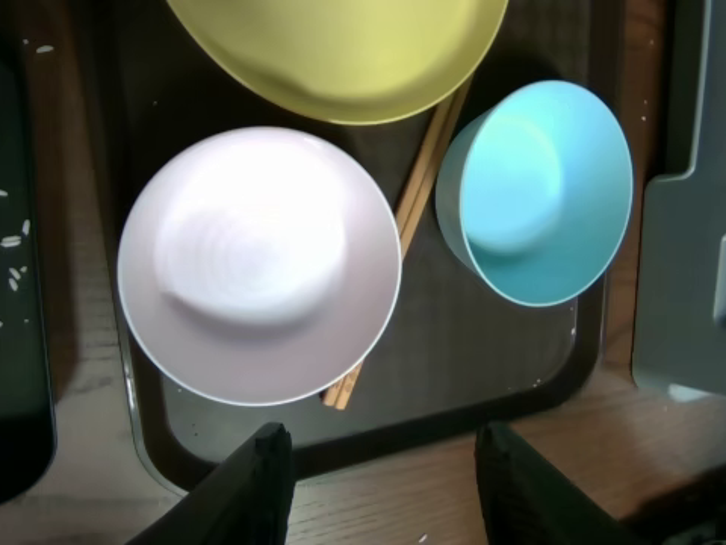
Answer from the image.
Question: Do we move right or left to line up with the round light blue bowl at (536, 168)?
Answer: right

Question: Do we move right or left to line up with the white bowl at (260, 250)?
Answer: left

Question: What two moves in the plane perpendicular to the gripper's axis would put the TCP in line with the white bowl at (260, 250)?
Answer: left: 60 millimeters / down: 26 millimeters

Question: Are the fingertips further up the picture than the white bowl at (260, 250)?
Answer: no

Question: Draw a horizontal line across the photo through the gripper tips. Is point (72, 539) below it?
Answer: yes

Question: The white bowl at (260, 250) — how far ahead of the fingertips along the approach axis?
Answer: approx. 157 millimeters

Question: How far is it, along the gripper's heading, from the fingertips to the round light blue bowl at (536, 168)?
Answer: approx. 237 millimeters

